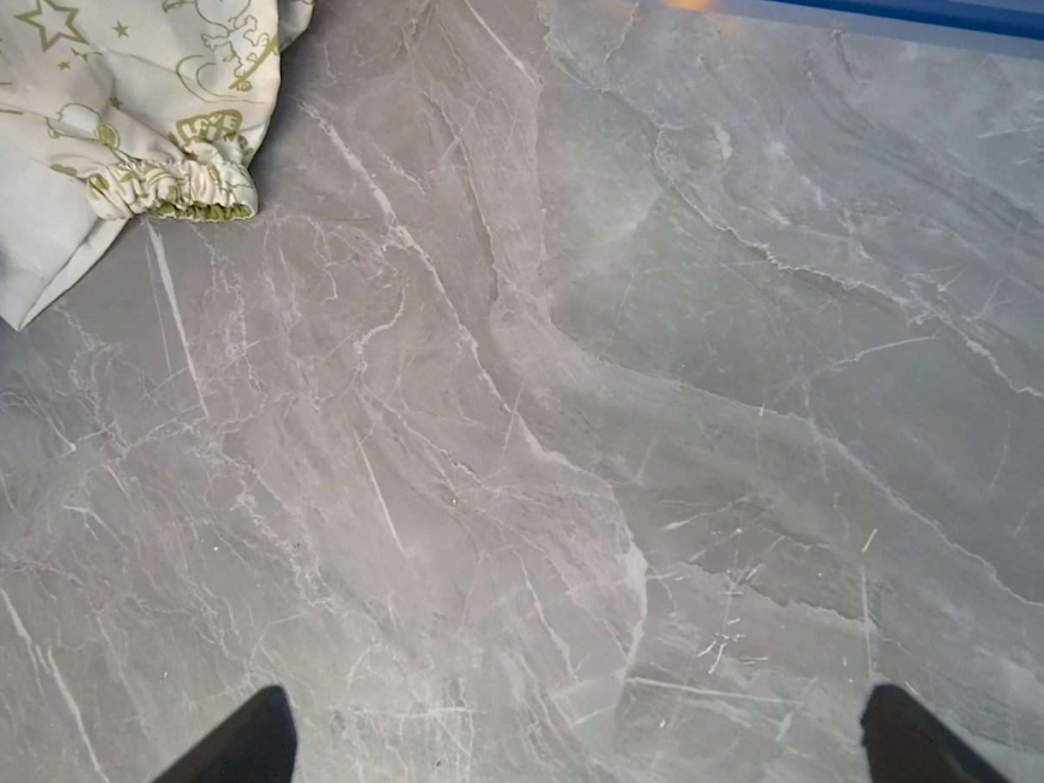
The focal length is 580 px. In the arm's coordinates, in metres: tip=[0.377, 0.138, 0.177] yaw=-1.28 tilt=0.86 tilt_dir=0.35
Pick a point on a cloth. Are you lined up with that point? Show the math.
Cloth: at (103, 12)
Going straight down, the gripper lands at: (600, 669)
Gap right in the picture ≈ -0.248 m
Gap up in the picture ≈ 0.295 m
Picture right, in the arm's axes = (cos(yaw), sin(yaw)) = (cos(-1.28), sin(-1.28)) = (0.287, -0.958)
Picture up, in the arm's axes = (-sin(yaw), cos(yaw)) = (0.958, 0.287)
Move = gap right × picture right + gap up × picture up = -0.248 × (0.287, -0.958) + 0.295 × (0.958, 0.287) = (0.211, 0.322) m
Target = tip + move = (0.377, 0.138) + (0.211, 0.322) = (0.588, 0.460) m
Distance to move = √(0.211² + 0.322²) = 0.385 m
Lined up (within 0.02 m)? 0.385 ≥ 0.02, so no
